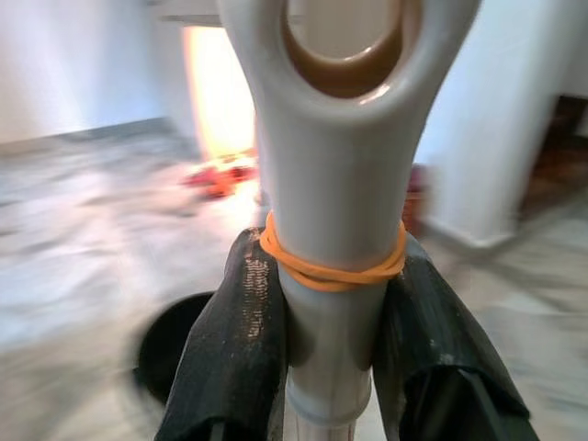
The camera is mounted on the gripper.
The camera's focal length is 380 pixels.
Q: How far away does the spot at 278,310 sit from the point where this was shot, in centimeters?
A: about 6.7 cm
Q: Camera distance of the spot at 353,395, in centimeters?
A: about 8.8 cm
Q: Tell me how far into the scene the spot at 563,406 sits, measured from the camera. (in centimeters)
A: about 87.1 cm
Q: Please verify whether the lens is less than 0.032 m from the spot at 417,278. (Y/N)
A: N
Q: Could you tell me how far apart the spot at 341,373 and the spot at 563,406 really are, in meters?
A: about 1.077 m
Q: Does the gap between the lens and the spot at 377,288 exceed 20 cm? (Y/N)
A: N
